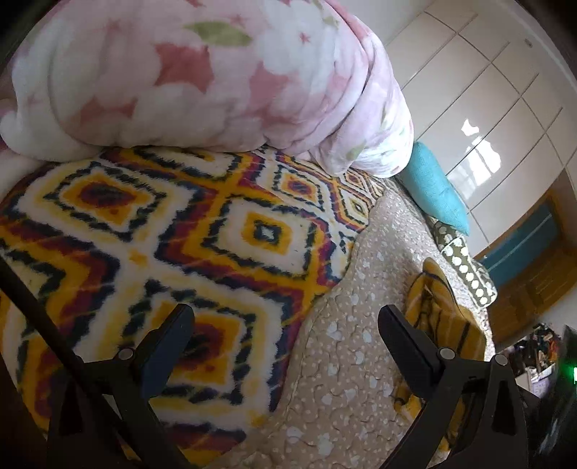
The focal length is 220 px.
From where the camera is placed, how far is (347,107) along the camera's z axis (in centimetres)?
25.4

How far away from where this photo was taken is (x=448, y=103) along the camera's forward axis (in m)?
1.283

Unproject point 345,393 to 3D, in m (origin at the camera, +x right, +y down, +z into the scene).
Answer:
(0.047, 0.120, 0.143)

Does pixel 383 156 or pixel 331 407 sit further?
pixel 383 156

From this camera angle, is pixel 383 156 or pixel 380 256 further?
pixel 383 156

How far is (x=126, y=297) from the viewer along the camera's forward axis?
0.102 metres

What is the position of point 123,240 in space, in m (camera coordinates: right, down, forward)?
(-0.109, -0.001, 0.120)

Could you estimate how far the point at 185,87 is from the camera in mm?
128

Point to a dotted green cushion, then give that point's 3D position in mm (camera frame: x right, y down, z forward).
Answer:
(465, 271), at (671, 108, 629)

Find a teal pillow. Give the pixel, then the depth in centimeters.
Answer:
(432, 191), 64.4 centimeters

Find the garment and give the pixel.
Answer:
(438, 314)

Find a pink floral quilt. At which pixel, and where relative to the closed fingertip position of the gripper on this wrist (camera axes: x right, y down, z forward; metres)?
(202, 72), offset (-0.065, -0.166, -0.005)

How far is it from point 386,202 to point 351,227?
26.8 centimetres

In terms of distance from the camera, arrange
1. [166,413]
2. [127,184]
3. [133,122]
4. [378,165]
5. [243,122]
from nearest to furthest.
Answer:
[166,413], [133,122], [127,184], [243,122], [378,165]

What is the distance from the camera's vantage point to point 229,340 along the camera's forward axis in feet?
0.430

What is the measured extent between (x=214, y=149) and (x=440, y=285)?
14.12 inches

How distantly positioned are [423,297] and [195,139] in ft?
1.170

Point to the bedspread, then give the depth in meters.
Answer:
[346, 325], 0.191 meters

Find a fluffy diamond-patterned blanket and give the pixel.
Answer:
(173, 231)

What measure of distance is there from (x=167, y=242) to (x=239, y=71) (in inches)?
6.01

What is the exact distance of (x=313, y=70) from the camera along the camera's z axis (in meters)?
0.188

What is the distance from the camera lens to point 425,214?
874 millimetres

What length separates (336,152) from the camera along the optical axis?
31.8 centimetres
